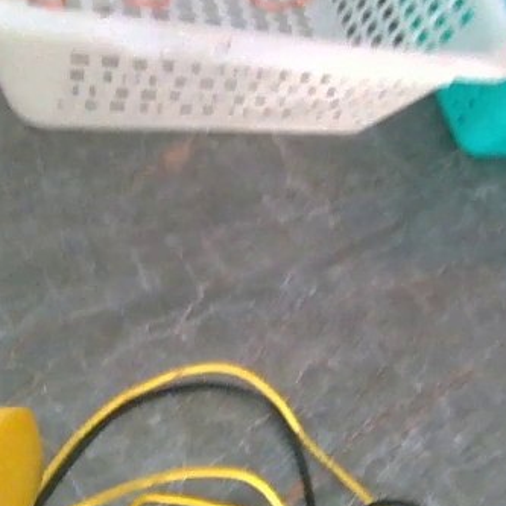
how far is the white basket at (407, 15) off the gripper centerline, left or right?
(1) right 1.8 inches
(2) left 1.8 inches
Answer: 1
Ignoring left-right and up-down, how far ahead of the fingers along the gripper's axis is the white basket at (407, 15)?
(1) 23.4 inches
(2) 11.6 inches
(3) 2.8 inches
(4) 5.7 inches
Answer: 2
